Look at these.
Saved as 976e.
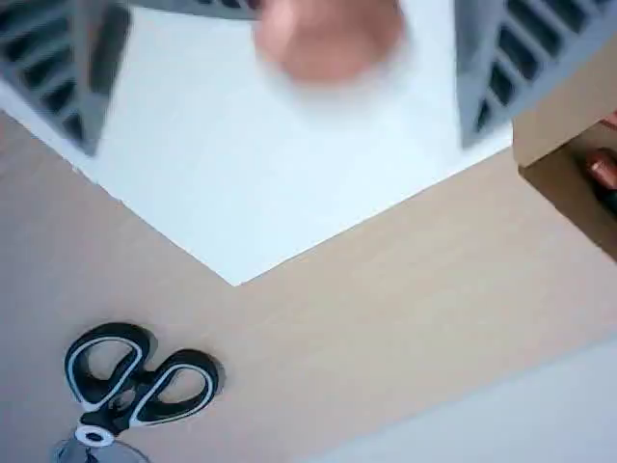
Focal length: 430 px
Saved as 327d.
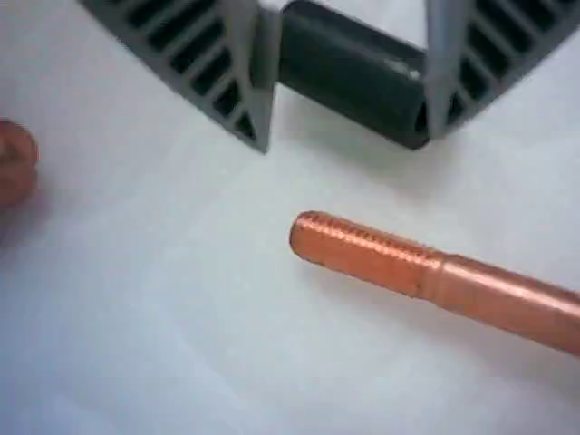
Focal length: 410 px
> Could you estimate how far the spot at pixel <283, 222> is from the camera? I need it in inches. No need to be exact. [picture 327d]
7
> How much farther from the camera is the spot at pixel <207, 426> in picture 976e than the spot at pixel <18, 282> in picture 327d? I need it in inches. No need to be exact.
4
